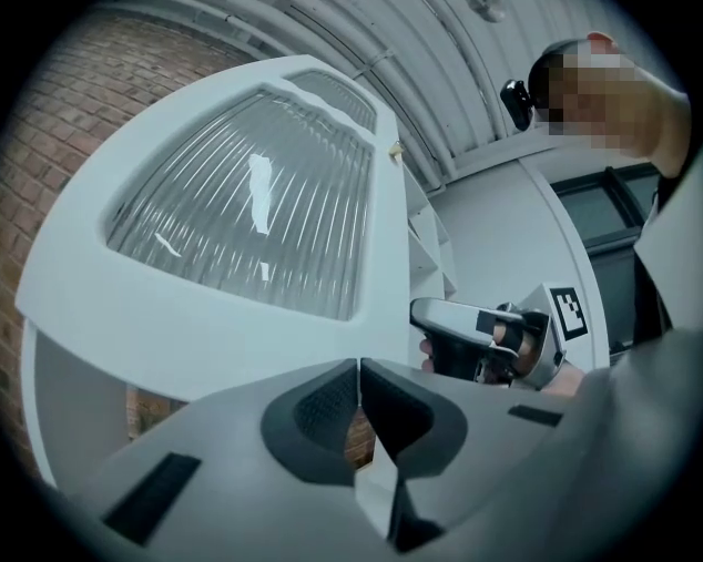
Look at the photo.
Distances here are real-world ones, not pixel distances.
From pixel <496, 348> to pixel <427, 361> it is 7.4 centimetres.
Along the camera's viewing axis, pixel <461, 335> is 11.9 centimetres out.
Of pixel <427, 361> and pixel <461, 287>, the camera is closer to pixel <427, 361>.
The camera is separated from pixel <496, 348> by 10.7 centimetres.
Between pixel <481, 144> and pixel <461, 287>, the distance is 132.0 centimetres.
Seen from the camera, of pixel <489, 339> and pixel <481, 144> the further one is pixel <481, 144>.
